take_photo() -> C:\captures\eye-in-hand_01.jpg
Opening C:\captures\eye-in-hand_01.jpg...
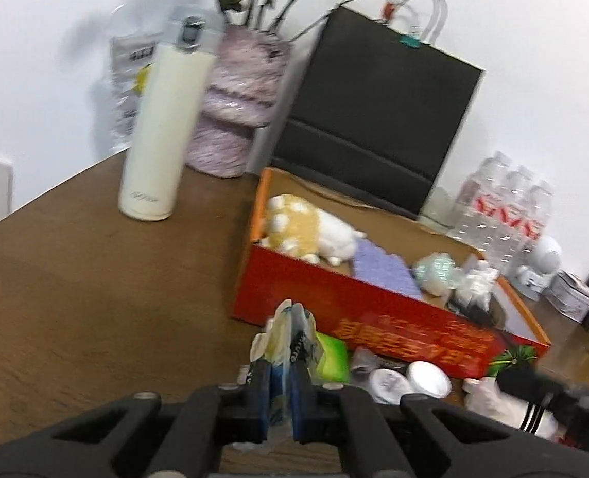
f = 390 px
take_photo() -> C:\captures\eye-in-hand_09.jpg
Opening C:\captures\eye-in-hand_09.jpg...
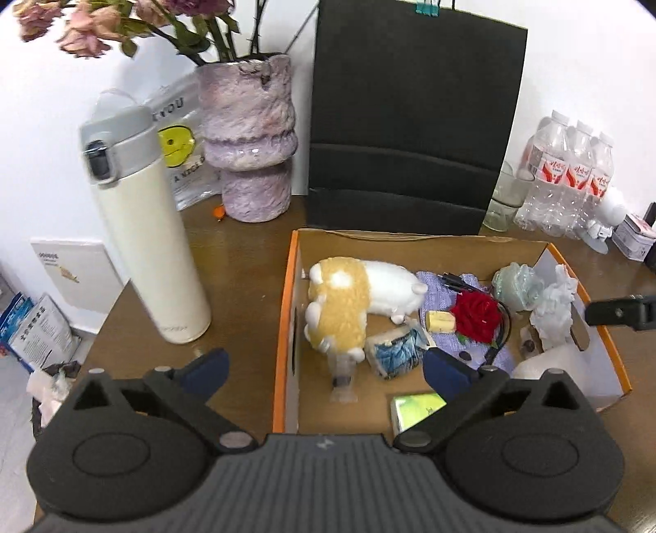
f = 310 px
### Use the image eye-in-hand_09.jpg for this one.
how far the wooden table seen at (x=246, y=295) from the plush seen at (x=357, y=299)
13.7 cm.

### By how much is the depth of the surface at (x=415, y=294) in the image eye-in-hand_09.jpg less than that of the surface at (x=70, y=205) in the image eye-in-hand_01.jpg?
6.9 cm.

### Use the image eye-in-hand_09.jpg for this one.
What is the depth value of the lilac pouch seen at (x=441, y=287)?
33.8 cm.

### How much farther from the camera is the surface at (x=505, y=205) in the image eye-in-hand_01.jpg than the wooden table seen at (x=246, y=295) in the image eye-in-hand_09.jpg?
30.3 cm.

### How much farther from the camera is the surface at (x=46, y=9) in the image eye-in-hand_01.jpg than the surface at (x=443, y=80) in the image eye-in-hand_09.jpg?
28.0 cm.

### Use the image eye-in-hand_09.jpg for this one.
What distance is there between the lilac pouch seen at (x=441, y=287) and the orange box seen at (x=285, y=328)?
20.1 cm.

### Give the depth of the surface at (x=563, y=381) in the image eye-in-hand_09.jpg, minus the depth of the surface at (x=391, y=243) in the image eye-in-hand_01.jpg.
-44.6 cm.

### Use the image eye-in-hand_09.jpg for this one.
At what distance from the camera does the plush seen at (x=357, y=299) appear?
27.2 cm.

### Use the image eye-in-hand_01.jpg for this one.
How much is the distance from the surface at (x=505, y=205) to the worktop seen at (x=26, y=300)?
73.1 cm.

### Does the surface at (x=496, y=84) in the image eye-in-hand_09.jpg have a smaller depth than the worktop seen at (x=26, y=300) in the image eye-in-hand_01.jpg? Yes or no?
No.

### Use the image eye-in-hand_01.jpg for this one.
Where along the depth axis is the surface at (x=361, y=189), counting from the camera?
59.0 cm.

